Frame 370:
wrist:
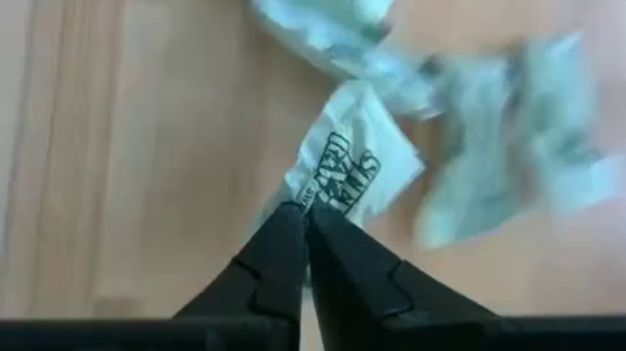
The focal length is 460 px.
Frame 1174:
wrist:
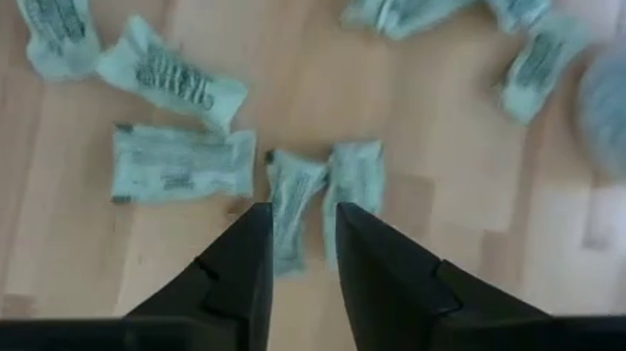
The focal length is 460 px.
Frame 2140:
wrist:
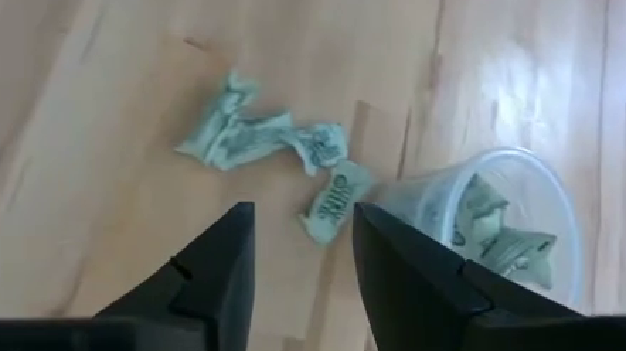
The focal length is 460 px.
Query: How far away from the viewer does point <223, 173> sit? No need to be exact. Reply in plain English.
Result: The distance from the camera to point <223, 173> is 0.26m.
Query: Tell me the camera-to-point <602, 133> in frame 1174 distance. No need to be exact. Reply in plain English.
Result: The range from the camera to point <602, 133> in frame 1174 is 0.23m.
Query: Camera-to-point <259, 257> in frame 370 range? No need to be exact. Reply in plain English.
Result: Point <259, 257> in frame 370 lies at roughly 0.08m from the camera.
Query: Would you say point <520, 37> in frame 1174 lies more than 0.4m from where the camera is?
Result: No.
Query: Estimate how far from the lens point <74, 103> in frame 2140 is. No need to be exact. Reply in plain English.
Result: The z-distance from the camera to point <74, 103> in frame 2140 is 0.22m.
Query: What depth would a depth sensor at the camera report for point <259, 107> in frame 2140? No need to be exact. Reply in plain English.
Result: The distance between the lens and point <259, 107> in frame 2140 is 0.27m.
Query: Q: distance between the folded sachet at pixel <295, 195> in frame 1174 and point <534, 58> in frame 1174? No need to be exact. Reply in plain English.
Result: Going straight from the folded sachet at pixel <295, 195> in frame 1174 to point <534, 58> in frame 1174 covers 0.14m.
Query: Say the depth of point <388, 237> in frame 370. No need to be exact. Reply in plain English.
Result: Along the camera's viewing axis, point <388, 237> in frame 370 is 0.14m out.
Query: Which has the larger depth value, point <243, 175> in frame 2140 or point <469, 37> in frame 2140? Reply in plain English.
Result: Of the two, point <243, 175> in frame 2140 and point <469, 37> in frame 2140, the farther is point <469, 37> in frame 2140.
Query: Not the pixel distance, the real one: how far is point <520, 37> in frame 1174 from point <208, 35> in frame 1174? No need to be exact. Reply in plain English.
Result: The direct distance between point <520, 37> in frame 1174 and point <208, 35> in frame 1174 works out to 0.15m.
